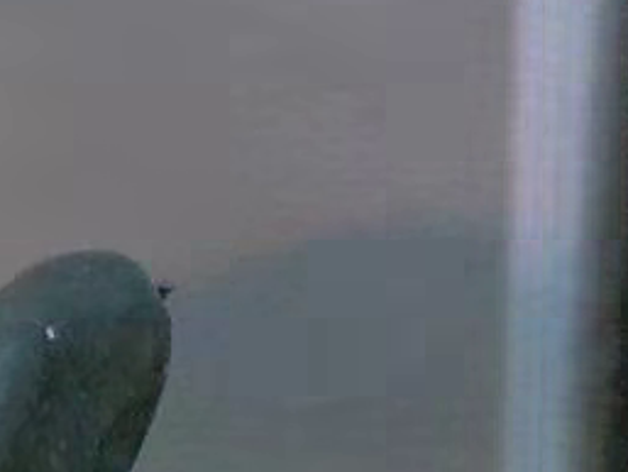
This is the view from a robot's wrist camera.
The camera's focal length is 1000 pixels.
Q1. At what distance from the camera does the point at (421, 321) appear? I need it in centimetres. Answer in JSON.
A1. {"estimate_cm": 20.1}

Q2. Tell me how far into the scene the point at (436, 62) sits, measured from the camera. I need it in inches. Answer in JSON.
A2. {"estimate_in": 7.0}

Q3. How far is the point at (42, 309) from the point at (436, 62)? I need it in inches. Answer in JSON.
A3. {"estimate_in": 4.5}

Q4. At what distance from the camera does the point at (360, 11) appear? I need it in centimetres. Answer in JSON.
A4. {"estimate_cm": 17.7}

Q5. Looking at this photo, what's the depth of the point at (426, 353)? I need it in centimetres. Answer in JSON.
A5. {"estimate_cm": 20.3}

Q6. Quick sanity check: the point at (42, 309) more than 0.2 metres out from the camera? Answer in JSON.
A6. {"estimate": false}

